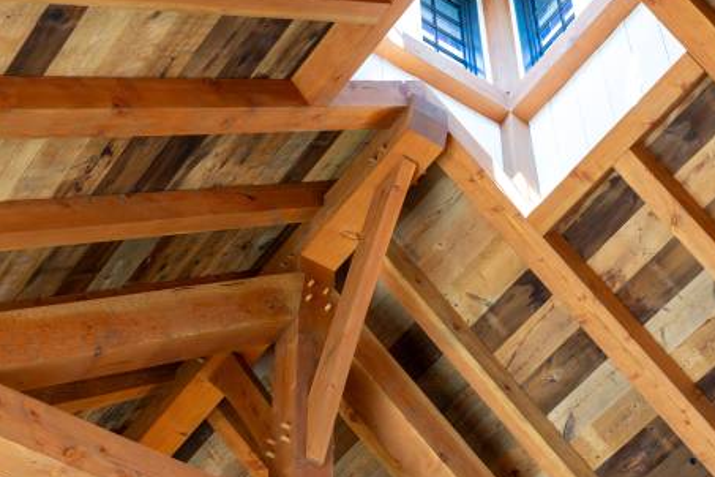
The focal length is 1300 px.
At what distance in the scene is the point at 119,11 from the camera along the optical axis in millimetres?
3218

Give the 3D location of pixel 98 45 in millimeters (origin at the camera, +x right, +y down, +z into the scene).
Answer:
(-644, -482, 3288)

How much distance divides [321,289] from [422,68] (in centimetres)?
91

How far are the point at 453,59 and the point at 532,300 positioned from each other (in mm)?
1312

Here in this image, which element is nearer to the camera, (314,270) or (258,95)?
(258,95)

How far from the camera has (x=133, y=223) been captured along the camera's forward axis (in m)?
3.83

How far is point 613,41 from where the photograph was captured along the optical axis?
449cm

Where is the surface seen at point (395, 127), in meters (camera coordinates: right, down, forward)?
(0.13, -0.37, 4.30)

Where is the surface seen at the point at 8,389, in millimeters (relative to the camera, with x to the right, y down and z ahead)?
(-917, 398, 3460)

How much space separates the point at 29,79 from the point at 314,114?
0.95 meters

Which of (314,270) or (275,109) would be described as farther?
(314,270)

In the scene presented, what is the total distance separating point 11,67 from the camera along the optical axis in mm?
3187

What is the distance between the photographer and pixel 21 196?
364cm

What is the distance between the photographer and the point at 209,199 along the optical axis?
161 inches

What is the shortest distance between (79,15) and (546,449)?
2.28 metres

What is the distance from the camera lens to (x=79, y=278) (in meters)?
4.18

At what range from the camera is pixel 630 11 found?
4.47 meters

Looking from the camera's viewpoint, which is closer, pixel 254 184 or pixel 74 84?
pixel 74 84

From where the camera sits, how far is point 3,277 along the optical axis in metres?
3.93

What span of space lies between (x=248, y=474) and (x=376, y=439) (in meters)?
0.71

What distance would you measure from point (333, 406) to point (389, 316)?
2.39 ft
